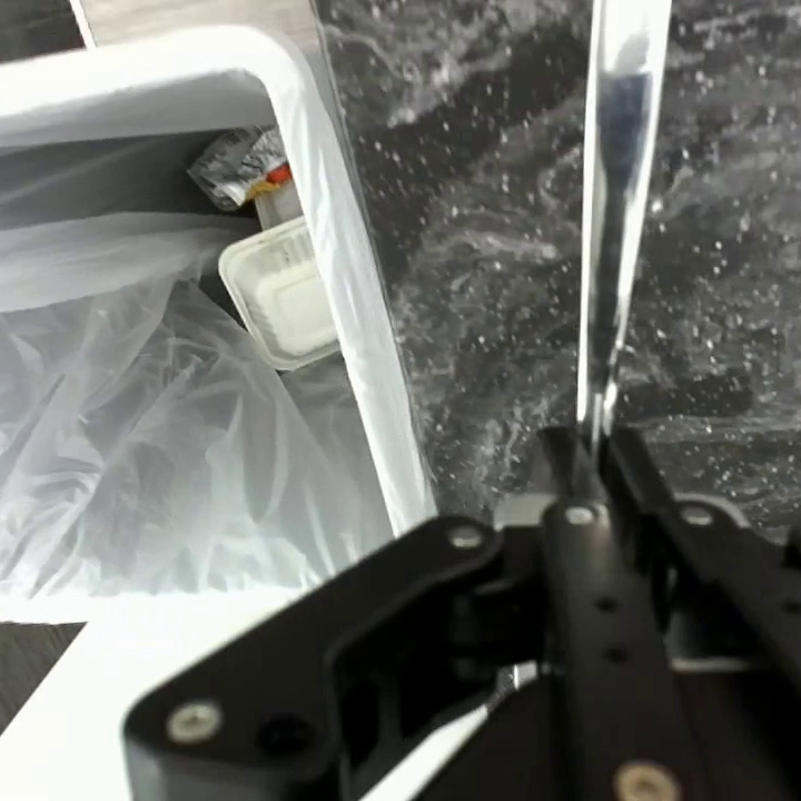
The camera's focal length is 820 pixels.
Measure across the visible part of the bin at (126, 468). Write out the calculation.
Physical size ≈ 37.0 cm
Edges: (12, 64), (143, 595)
Size in pixels = sqrt((143 - 12)^2 + (595 - 64)^2) = 547 px
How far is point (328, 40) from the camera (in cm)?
25.5
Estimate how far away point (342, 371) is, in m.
0.868
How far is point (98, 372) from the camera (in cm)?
70.0
